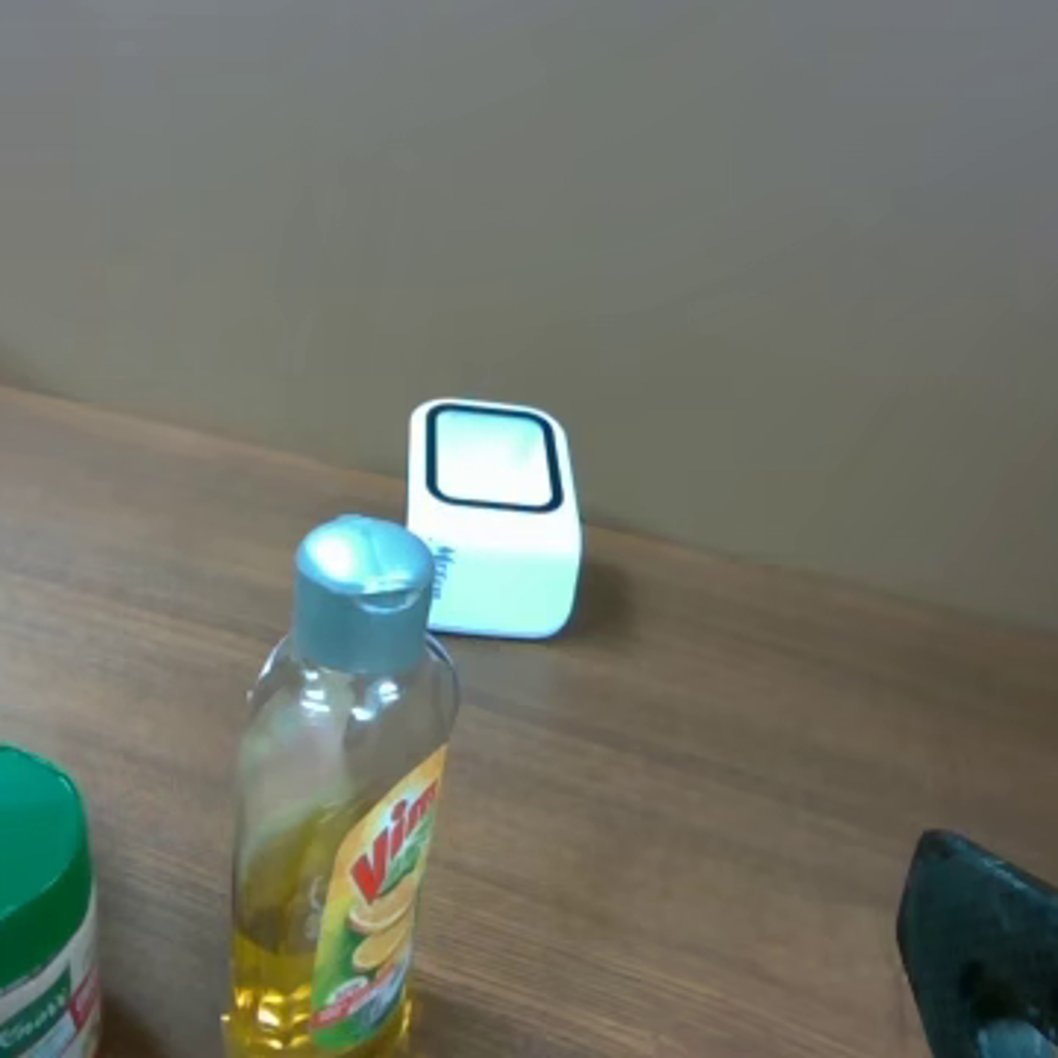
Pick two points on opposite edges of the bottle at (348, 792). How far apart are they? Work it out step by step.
True size ≈ 4.7 cm
Opposite edges: (239, 776), (437, 806)
Size in the image = √((437 − 239)² + (806 − 776)²) = 200 px
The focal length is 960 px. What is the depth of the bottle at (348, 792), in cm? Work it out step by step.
Distance = focal length × true size ÷ size in the image = 960 × 4.7 ÷ 200 = 22.6 cm
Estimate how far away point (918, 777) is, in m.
0.43
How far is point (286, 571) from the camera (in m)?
0.53
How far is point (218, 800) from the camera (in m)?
0.36
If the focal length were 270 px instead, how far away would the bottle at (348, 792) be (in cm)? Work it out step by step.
Distance = focal length × true size ÷ size in the image = 270 × 4.7 ÷ 200 = 6.3 cm
